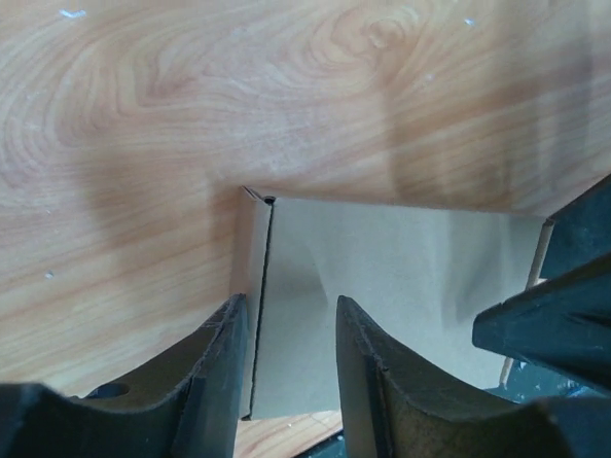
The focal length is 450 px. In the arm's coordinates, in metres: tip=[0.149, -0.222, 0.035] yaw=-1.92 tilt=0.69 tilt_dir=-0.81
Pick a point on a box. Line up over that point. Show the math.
Box: pixel (427, 265)
Spot straight below the gripper: (286, 298)
Offset right in the picture ≈ 0.057 m
Offset up in the picture ≈ 0.006 m
Picture right, in the arm's axes = (cos(yaw), sin(yaw)) = (cos(-1.92), sin(-1.92)) = (-0.342, -0.940)
Picture up, in the arm's axes = (-sin(yaw), cos(yaw)) = (0.940, -0.342)
Move = offset right * picture right + offset up * picture up = 0.057 * (-0.342, -0.940) + 0.006 * (0.940, -0.342) = (-0.014, -0.056) m
Goal = tip + move = (0.149, -0.222) + (-0.014, -0.056) = (0.135, -0.278) m
Distance to move = sqrt((-0.014)^2 + (-0.056)^2) = 0.058 m
Lined up to begin with (within 0.02 m)? 0.058 >= 0.02, so no
